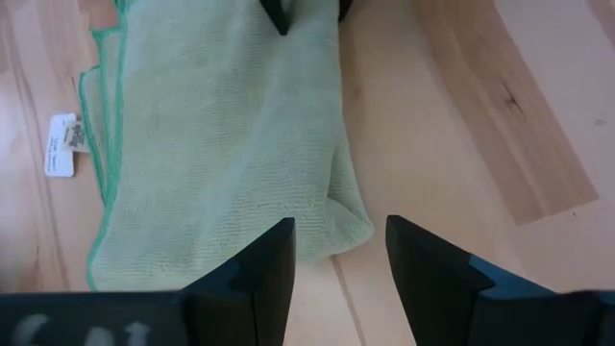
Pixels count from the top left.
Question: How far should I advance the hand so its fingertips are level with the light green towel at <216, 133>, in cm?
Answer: 9.5 centimeters more.

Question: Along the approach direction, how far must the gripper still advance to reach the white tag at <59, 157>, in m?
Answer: Still 0.138 meters.

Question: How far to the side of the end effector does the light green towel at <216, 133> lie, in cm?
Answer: That's 6.9 centimeters to the left.

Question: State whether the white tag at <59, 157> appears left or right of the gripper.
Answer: Left!

